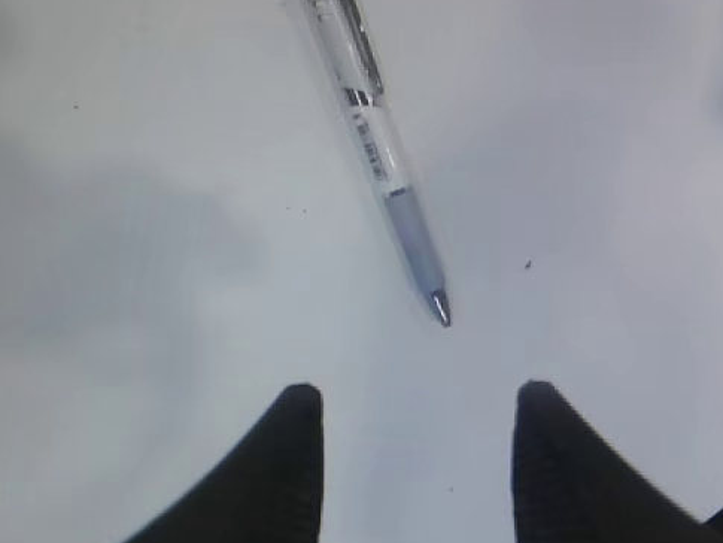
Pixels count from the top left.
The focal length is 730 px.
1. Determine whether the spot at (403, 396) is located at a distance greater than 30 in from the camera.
no
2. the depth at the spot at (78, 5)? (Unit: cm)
Relative to the camera, the spot at (78, 5) sits at a depth of 26.5 cm.
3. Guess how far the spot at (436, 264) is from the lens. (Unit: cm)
The depth of the spot at (436, 264) is 27.1 cm.
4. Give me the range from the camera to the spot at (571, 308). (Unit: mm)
From where the picture was taken, the spot at (571, 308) is about 281 mm away.
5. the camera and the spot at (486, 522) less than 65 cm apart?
yes
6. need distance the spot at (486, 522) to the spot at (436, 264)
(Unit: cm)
The straight-line distance between the spot at (486, 522) and the spot at (436, 264) is 11.0 cm.
